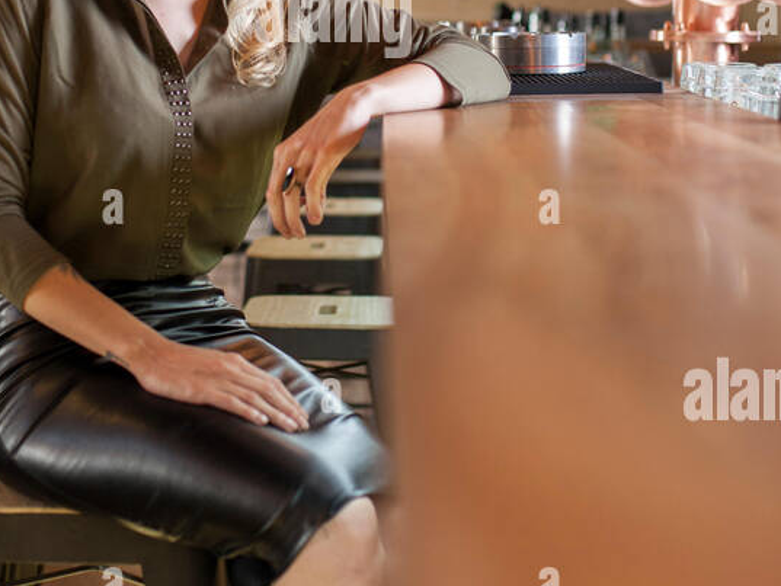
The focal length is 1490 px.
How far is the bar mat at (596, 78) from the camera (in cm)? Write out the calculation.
Edges: (511, 84), (659, 80)
Physical size: about 33.4 cm
Apparent size = sqrt((659 - 511)^2 + (84 - 80)^2) = 148 px
Depth = focal length * physical size / apparent size = 1490 * 33.4 / 148 = 336.3 cm
